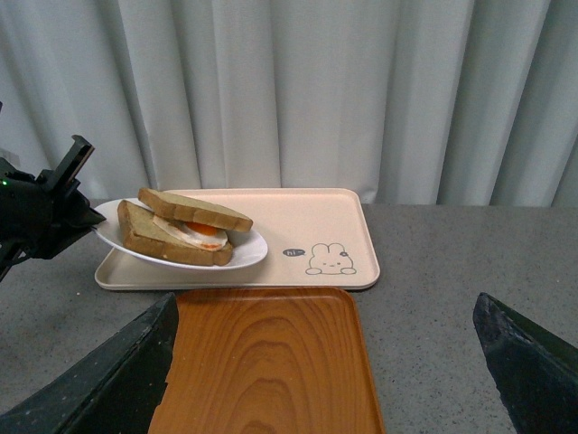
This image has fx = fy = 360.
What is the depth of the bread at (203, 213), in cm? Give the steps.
Real span ~ 14.9 cm
Endpoints: (139, 199), (252, 224)
Span in the image = sqrt((252 - 139)**2 + (224 - 199)**2) = 116 px
Distance = focal length * real span / span in the image = 360 * 14.9 / 116 = 46.2 cm
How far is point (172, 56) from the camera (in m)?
0.54
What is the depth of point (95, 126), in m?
0.61
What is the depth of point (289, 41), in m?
0.53
